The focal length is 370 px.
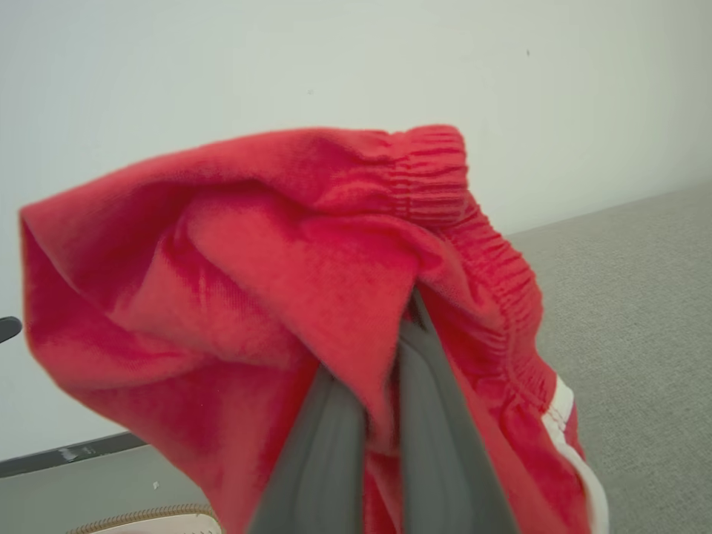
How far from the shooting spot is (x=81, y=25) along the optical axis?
0.464 meters

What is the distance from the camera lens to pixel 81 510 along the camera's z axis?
0.697 meters

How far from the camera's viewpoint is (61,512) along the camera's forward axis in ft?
2.311

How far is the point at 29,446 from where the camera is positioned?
32.77 inches

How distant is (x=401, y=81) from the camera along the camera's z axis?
522 mm

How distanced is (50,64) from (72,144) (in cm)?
10.7

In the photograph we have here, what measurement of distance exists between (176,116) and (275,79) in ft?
0.500

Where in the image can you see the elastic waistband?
[440,178]

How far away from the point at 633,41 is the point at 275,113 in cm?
52.9

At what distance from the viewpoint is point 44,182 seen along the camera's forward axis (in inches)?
21.96

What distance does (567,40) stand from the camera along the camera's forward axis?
0.504 m

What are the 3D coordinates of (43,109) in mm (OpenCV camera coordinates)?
(-437, -221, 510)

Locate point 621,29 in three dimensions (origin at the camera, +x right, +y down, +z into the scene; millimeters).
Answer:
(377, -338, 498)

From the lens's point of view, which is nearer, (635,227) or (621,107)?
(635,227)

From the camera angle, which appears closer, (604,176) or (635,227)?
(635,227)

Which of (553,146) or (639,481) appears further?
(553,146)

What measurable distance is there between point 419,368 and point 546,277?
0.342 metres

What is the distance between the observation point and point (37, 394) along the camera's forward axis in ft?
2.493
